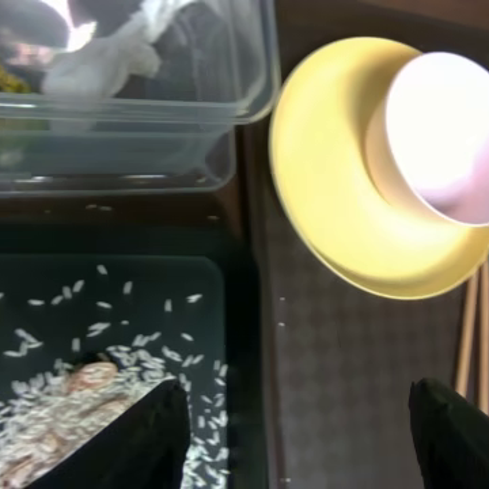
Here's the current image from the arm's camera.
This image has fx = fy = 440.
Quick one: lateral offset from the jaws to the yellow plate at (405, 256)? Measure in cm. 7.9 to the right
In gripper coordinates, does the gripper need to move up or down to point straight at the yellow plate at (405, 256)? down
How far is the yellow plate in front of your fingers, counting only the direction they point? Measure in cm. 20.9
